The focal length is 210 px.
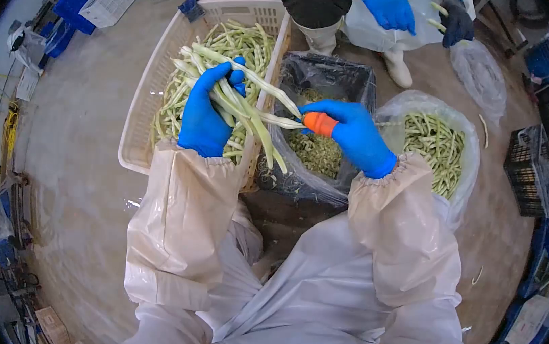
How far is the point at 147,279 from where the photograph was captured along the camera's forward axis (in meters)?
0.21

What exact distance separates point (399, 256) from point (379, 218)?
0.07 meters

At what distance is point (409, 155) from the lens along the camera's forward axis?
240mm

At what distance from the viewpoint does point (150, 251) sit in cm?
22.6

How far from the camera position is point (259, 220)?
0.73 meters

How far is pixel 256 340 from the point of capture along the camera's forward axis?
0.23m

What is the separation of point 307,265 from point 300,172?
22.8 centimetres

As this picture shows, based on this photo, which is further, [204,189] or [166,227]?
[204,189]

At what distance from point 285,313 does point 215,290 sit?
0.457 feet

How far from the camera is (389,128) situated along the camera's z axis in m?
0.62

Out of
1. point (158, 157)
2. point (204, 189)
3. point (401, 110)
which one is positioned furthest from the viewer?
point (401, 110)

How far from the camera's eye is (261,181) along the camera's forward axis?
0.52 metres

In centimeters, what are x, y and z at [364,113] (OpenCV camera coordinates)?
(11.8, -7.6, 24.7)

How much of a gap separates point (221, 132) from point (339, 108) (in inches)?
6.10

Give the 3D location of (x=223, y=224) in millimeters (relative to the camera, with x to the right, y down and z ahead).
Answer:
(-78, 81, 306)

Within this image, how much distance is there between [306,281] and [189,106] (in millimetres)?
340

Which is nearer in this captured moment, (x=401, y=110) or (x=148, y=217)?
(x=148, y=217)

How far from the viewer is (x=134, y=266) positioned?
210 millimetres

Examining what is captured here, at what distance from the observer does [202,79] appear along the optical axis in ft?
0.75

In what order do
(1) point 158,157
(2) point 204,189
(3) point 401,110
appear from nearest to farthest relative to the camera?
(1) point 158,157
(2) point 204,189
(3) point 401,110

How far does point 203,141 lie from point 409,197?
27.1cm

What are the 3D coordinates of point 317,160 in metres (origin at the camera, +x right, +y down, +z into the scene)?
(0.133, -0.035, 0.641)
